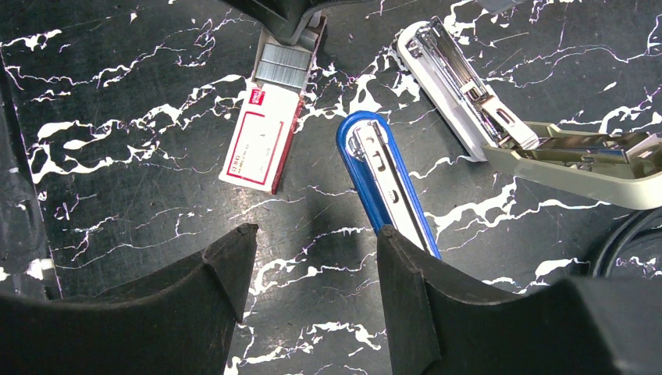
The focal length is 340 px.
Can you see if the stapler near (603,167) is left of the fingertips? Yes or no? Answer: No
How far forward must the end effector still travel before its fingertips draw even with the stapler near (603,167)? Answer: ~12 mm
